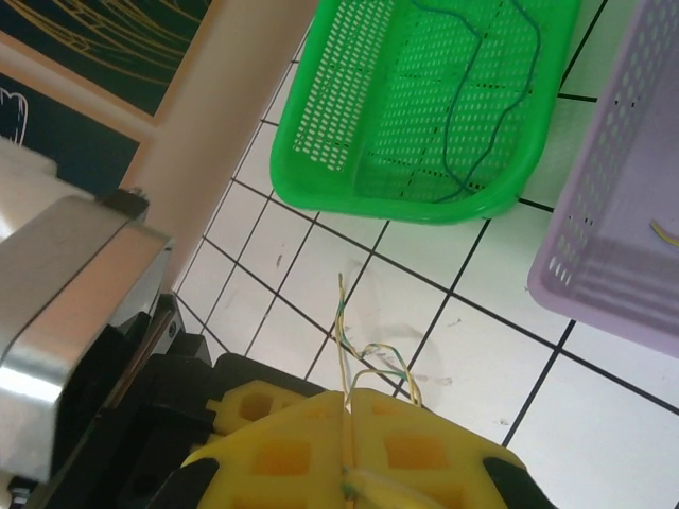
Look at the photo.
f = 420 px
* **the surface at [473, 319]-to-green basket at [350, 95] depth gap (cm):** 11.6
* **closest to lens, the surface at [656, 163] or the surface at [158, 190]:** surface at [656, 163]
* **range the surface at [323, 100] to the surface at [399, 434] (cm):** 43.6
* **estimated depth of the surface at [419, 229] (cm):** 41.8
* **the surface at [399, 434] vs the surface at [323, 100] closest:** surface at [399, 434]
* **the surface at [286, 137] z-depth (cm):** 43.4
